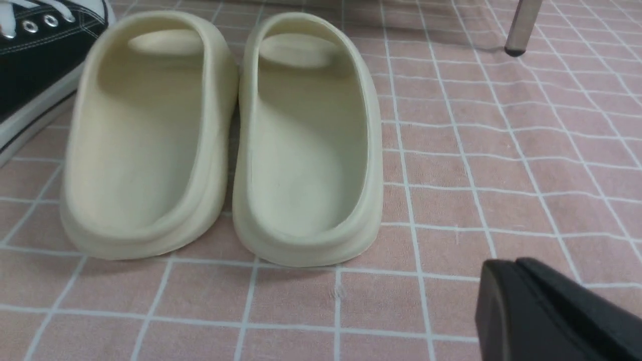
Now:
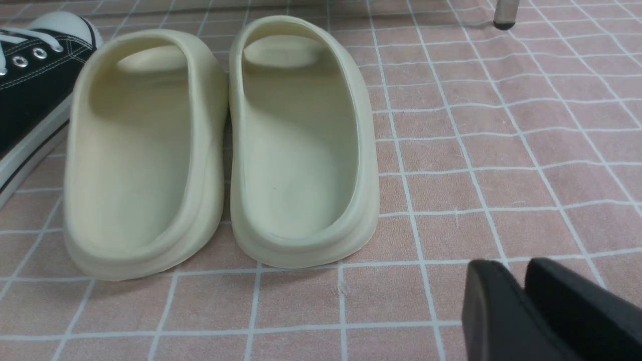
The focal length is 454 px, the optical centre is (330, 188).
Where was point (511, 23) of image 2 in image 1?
[522, 51]
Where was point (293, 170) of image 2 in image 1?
[299, 168]
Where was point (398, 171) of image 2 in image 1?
[402, 182]
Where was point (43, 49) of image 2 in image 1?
[55, 17]
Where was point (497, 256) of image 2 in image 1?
hidden
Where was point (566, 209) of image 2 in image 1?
[563, 238]
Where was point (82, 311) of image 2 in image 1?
[71, 287]
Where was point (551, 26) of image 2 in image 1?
[560, 58]
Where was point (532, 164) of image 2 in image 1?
[534, 190]
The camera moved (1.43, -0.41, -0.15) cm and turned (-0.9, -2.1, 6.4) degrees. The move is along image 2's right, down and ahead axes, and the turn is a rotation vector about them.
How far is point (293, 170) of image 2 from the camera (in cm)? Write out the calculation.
Same point in image 1: (299, 168)
Lens distortion: small
Corrected for the turn = (299, 168) rotated by (0.9, 2.1, -6.4) degrees = (313, 164)
Shift in x = 313 − 293 = 20 px
Pixels from centre = 313 − 330 = -17 px
Depth = (focal length × move right − pixels from centre × move ahead) / shift = (454 × 1.43 − (-17) × (-0.15)) / 20 = (649.22 − 2.55) / 20 = 646.67 / 20 = 32.3 cm
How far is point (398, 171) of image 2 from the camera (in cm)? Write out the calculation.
Same point in image 1: (402, 182)
Lens distortion: small
Corrected for the turn = (402, 182) rotated by (0.9, 2.1, -6.4) degrees = (418, 166)
Shift in x = 418 − 398 = 20 px
Pixels from centre = 418 − 330 = 88 px
Depth = (focal length × move right − pixels from centre × move ahead) / shift = (454 × 1.43 − 88 × (-0.15)) / 20 = (649.22 − (-13.2)) / 20 = 662.42 / 20 = 33.1 cm
